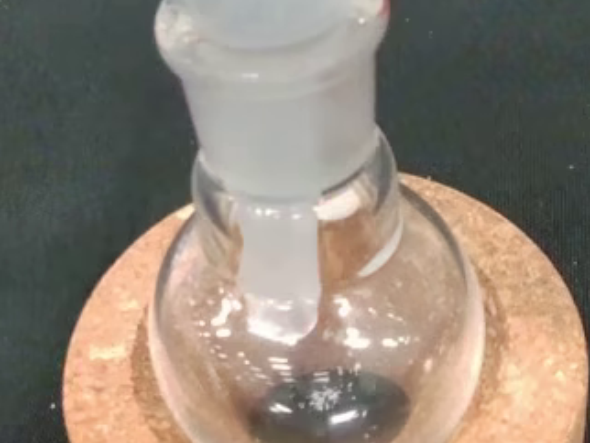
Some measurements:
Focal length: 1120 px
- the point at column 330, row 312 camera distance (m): 0.147
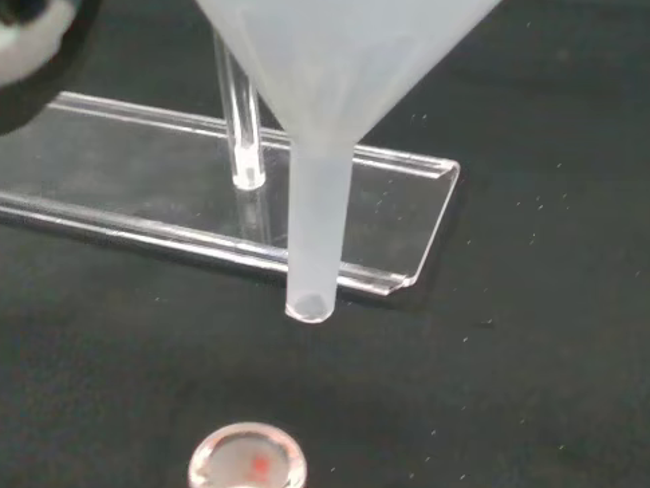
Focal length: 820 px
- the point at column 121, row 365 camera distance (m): 0.339
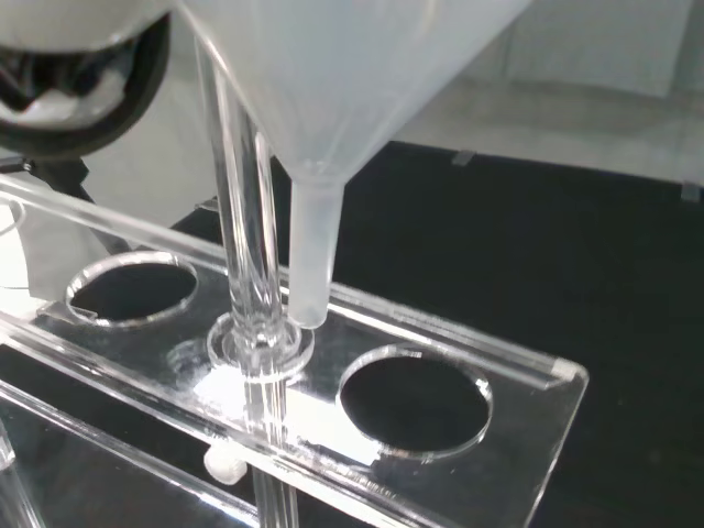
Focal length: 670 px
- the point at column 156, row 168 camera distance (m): 0.949
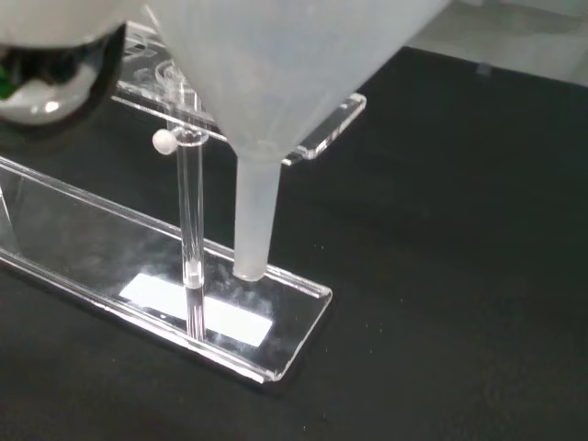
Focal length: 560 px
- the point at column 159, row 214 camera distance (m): 0.500
